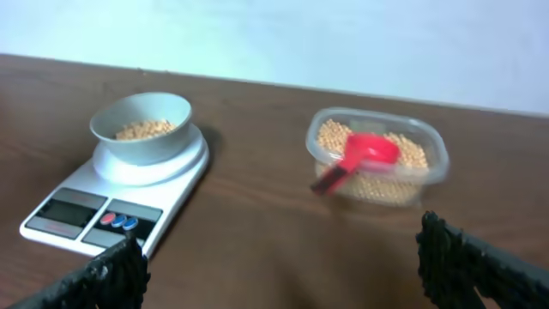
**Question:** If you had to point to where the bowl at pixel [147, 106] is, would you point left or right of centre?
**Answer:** Left

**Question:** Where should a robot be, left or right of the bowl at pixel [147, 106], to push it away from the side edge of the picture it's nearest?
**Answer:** Left

